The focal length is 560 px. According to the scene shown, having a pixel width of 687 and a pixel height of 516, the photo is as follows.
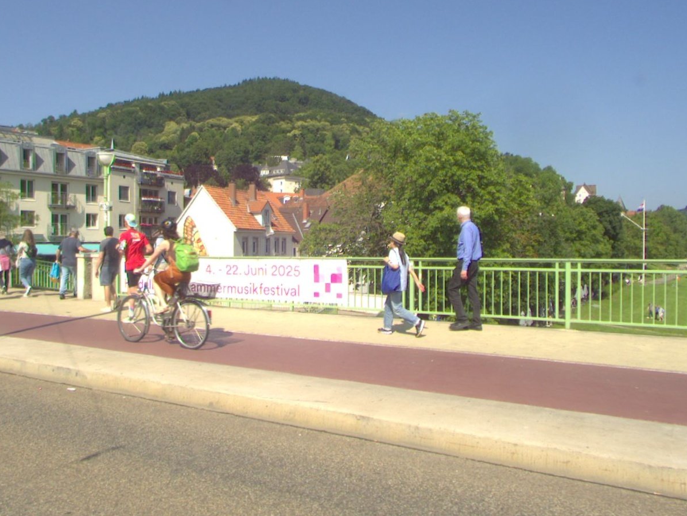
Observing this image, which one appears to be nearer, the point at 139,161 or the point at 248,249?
the point at 248,249

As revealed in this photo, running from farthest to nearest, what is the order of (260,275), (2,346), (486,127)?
1. (486,127)
2. (260,275)
3. (2,346)

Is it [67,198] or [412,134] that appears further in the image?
[67,198]

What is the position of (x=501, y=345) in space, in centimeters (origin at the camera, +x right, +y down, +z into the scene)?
(210, 112, 789)

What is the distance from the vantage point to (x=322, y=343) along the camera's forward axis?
774 centimetres

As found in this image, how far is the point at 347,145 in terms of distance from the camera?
36233 mm

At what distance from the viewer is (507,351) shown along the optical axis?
7.34 meters

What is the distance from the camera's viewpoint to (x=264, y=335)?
843cm

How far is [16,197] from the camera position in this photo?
3809 cm

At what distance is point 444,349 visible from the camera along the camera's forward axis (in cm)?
747

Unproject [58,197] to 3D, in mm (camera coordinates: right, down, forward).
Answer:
(-26323, -5334, 49615)

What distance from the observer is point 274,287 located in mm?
11247

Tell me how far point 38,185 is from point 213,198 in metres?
15.8

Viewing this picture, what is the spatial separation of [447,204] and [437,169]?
6.05 ft

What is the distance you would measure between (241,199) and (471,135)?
2921 cm

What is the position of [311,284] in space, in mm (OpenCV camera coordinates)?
(-625, 479, 10884)

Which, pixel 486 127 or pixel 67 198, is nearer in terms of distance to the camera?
pixel 486 127

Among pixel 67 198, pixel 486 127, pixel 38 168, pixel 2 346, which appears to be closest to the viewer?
pixel 2 346

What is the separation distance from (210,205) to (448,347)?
45805 mm

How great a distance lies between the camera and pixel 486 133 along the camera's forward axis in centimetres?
3046

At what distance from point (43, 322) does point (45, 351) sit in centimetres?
279

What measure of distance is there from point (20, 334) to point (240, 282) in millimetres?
4463

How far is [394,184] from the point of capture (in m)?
35.2
